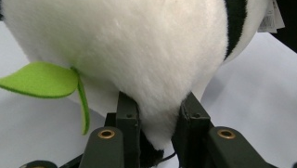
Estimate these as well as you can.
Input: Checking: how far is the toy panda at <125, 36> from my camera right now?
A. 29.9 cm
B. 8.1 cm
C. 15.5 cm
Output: B
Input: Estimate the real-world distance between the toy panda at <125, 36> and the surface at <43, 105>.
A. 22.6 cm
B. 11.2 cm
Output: B
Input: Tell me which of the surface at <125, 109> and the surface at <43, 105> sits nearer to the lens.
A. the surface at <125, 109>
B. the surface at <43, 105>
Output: A
